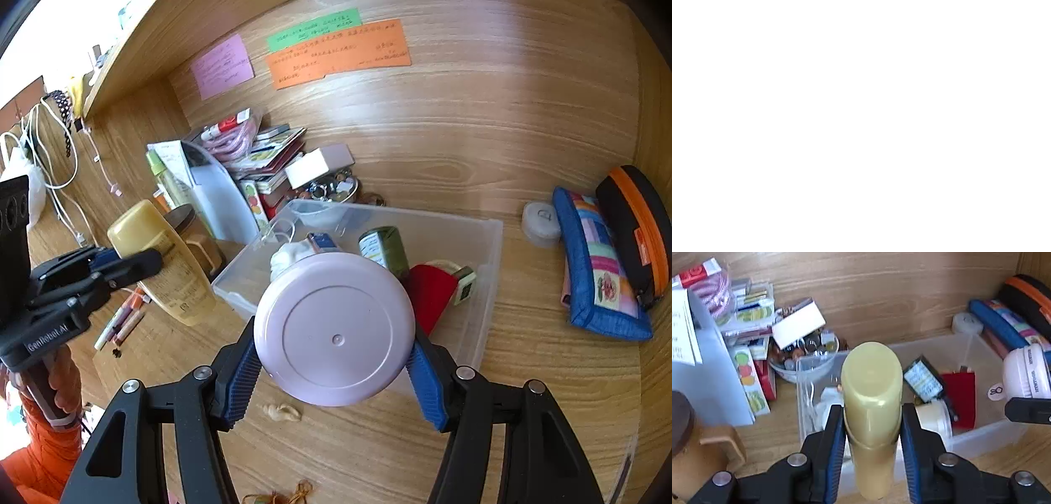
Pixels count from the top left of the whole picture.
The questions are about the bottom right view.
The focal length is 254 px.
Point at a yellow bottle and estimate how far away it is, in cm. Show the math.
Location: (872, 395)
Opposite edges: (844, 421), (901, 421)
Apparent size = 901 - 844 = 57 px
Physical size ≈ 2.4 cm
Distance = focal length × physical size / apparent size = 254 × 2.4 / 57 = 10.7 cm
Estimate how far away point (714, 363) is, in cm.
24.6
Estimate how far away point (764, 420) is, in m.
0.315
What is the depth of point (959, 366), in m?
0.393
